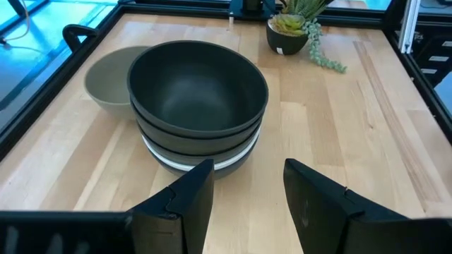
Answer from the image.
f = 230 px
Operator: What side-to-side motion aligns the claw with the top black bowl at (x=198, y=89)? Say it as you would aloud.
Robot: Fifty millimetres to the left.
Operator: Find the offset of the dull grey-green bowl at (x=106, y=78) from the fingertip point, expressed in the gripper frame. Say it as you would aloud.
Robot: Two hundred twenty-two millimetres to the left / three millimetres up / three hundred two millimetres forward.
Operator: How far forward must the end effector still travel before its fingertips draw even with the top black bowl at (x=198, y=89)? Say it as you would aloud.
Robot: Two hundred twelve millimetres.
